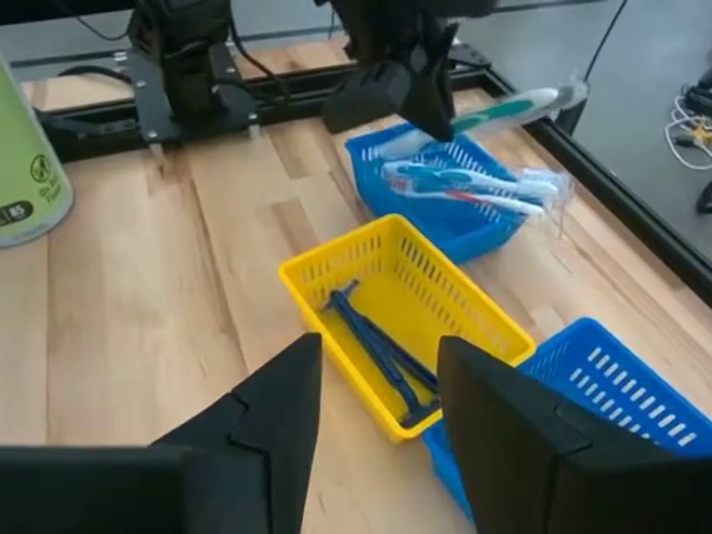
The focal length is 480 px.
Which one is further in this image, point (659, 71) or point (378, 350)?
point (659, 71)

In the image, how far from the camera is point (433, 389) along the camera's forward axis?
0.344 metres

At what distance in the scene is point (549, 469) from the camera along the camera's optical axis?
0.061 m

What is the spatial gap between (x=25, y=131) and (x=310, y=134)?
0.900ft

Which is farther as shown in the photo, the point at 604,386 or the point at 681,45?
the point at 681,45

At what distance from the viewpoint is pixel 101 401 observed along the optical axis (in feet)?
1.079

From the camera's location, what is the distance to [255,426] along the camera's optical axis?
2.49 inches

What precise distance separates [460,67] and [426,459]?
504 mm

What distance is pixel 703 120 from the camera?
215.4cm

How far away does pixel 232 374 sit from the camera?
349mm

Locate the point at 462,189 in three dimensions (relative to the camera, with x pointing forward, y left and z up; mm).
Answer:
(425, -93, 68)

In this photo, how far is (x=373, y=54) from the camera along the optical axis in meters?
0.324

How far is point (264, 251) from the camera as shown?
42.7 cm

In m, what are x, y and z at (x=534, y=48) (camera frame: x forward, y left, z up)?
(2.581, -0.953, 1.167)

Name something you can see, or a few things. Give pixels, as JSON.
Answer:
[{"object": "blue bin", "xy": [470, 229]}]

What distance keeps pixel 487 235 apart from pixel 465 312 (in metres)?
0.078

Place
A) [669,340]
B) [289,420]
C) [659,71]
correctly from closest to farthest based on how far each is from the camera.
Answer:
[289,420] → [669,340] → [659,71]

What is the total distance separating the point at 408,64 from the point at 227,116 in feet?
0.876
